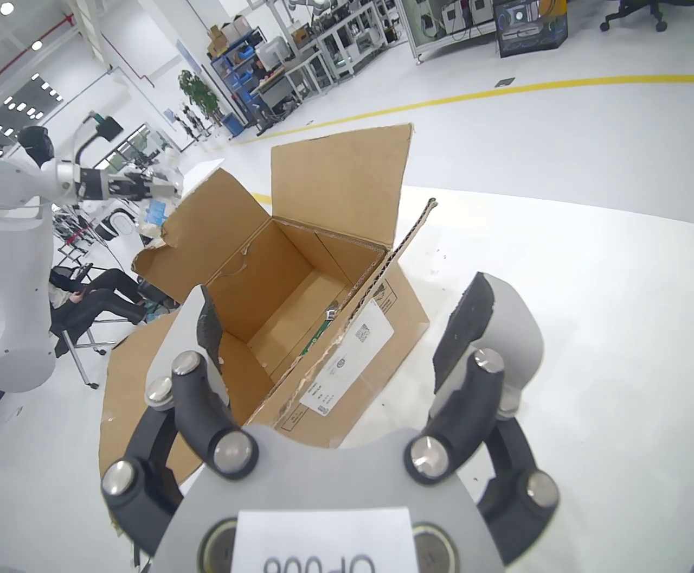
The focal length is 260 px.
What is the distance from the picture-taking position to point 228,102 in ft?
18.65

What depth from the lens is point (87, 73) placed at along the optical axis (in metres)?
5.21

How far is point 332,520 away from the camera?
4.8 centimetres

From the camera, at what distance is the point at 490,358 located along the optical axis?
2.83 inches

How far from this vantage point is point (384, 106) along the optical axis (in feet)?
8.93

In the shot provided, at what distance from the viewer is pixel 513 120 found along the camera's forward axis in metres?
1.50

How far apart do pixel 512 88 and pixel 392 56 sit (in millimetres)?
2980

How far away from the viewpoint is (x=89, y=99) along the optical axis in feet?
17.23

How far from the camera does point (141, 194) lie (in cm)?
46.7

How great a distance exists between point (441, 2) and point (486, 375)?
3940 millimetres

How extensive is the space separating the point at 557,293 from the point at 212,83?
721.8 centimetres

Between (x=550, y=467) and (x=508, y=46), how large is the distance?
2983 millimetres

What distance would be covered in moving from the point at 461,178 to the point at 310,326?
139.1 cm

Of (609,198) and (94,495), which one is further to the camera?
(94,495)

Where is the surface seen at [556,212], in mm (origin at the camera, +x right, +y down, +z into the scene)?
(334, -102, 368)

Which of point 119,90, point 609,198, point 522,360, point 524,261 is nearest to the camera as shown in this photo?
point 522,360

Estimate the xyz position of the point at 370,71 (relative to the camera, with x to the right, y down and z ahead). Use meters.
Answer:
(0.573, -3.309, 3.959)

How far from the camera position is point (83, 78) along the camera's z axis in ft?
17.09

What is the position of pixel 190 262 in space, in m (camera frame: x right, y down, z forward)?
(-0.248, -0.029, 0.448)

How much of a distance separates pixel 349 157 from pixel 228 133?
23.587ft

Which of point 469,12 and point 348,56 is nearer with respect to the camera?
point 469,12

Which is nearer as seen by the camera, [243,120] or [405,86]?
[405,86]

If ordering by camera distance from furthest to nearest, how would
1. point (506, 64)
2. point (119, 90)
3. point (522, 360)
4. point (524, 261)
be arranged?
point (119, 90) → point (506, 64) → point (524, 261) → point (522, 360)
